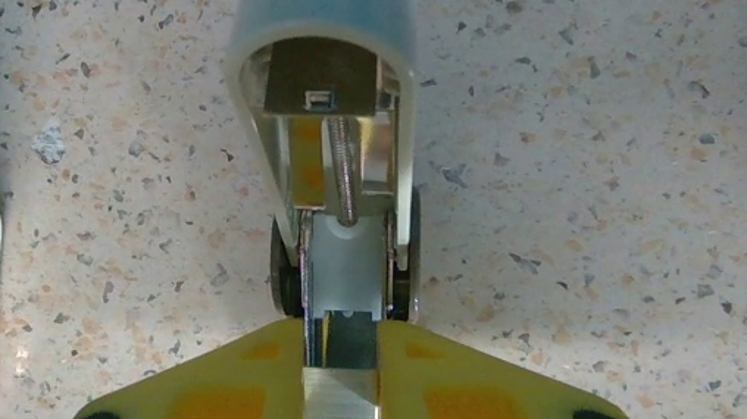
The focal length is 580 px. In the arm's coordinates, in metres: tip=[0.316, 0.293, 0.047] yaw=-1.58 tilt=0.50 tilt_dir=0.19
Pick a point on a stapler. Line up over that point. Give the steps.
Stapler: pixel (327, 31)
Going straight down, the gripper lands at: (345, 344)
Gap right in the image ≈ 0.003 m
Gap up in the image ≈ 0.044 m
Image right, in the arm's axes = (cos(yaw), sin(yaw)) = (cos(-1.58), sin(-1.58)) = (-0.009, -1.000)
Image up, in the arm's axes = (-sin(yaw), cos(yaw)) = (1.000, -0.009)
Move = gap right * image right + gap up * image up = 0.003 * (-0.009, -1.000) + 0.044 * (1.000, -0.009) = (0.044, -0.003) m
New position = tip + move = (0.316, 0.293) + (0.044, -0.003) = (0.360, 0.290) m
Distance to move = sqrt(0.044^2 + (-0.003)^2) = 0.044 m
Already lined up (within 0.02 m)? 0.044 >= 0.02, so no
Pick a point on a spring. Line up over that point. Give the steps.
Spring: pixel (343, 172)
Going straight down, the gripper lands at: (345, 344)
Gap right in the image ≈ 0.001 m
Gap up in the image ≈ 0.030 m
Image right, in the arm's axes = (cos(yaw), sin(yaw)) = (cos(-1.58), sin(-1.58)) = (-0.009, -1.000)
Image up, in the arm's axes = (-sin(yaw), cos(yaw)) = (1.000, -0.009)
Move = gap right * image right + gap up * image up = 0.001 * (-0.009, -1.000) + 0.030 * (1.000, -0.009) = (0.030, -0.001) m
New position = tip + move = (0.316, 0.293) + (0.030, -0.001) = (0.346, 0.292) m
Distance to move = sqrt(0.030^2 + (-0.001)^2) = 0.030 m
Already lined up (within 0.02 m)? 0.030 >= 0.02, so no
